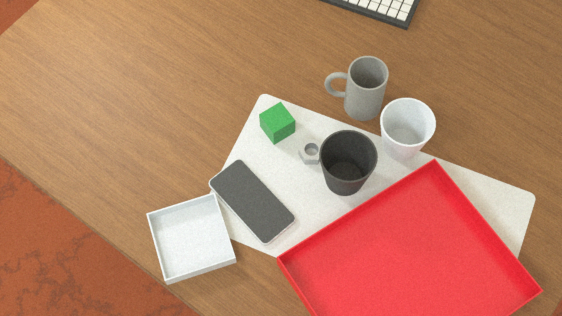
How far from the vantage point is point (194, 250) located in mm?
1135

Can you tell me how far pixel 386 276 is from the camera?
1114mm

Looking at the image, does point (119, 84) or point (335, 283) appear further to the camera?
point (119, 84)

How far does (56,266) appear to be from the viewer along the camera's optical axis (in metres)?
2.03

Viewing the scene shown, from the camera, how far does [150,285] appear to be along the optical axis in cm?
200.6

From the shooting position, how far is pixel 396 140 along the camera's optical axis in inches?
47.82

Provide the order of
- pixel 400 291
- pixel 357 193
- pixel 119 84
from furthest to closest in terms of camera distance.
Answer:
pixel 119 84 > pixel 357 193 > pixel 400 291

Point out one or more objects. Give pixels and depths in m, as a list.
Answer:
- phone (252, 202): 1.164 m
- tray (190, 238): 1.144 m
- cup (406, 127): 1.218 m

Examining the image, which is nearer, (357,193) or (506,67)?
(357,193)

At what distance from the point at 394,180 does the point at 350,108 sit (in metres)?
0.14

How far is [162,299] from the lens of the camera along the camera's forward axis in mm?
1989

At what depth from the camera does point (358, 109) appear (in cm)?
120.3

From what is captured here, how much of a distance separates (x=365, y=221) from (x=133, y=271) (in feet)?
3.47

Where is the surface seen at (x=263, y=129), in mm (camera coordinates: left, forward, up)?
(30, 1220, 49)

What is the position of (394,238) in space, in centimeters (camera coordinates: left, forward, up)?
(-18.3, 114.1, -13.0)

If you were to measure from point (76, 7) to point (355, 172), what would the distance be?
2.035 ft

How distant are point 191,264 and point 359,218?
0.922 feet

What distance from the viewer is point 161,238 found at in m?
1.14
